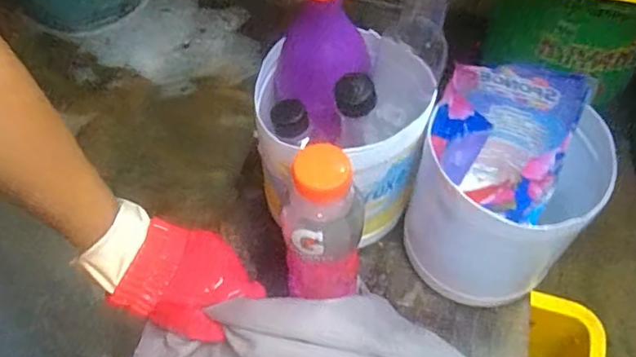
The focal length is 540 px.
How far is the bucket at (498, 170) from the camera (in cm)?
48.3
